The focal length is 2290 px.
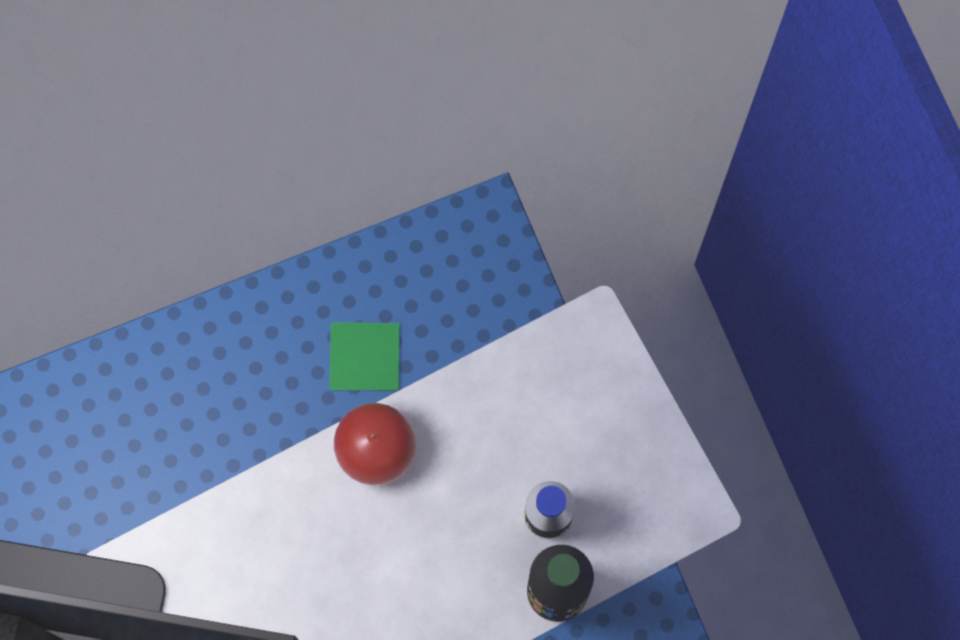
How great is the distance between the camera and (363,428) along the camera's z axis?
229.9cm

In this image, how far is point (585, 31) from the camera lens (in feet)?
11.180

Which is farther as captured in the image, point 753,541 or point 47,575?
point 753,541

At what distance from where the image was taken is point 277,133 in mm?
3372

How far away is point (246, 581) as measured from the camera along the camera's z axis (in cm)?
234.1

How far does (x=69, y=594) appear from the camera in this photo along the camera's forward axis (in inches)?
91.65

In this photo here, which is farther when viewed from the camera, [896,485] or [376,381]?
[896,485]

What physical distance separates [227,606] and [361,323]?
1.062ft

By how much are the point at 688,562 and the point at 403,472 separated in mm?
993

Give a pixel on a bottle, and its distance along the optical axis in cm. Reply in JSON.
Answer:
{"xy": [549, 510], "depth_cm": 224.8}

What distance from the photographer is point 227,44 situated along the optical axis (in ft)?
11.168

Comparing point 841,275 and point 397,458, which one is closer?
point 397,458

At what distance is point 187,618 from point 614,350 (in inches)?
27.55

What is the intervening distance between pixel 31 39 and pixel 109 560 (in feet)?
4.236

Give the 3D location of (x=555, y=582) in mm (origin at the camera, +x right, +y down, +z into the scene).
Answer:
(71, 247, 2158)

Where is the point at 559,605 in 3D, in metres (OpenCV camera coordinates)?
(0.076, 0.274, 2.203)

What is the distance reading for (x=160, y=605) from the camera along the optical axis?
232.5cm

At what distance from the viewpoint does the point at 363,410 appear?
2314 mm
